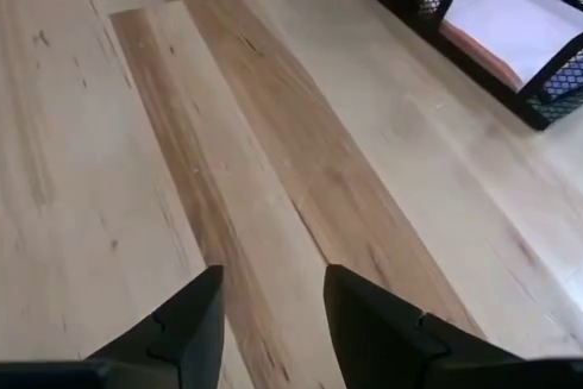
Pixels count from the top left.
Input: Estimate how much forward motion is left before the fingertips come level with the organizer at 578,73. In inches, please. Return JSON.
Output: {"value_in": 5}
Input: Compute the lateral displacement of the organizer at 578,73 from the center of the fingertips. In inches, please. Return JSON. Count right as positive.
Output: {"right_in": 7}
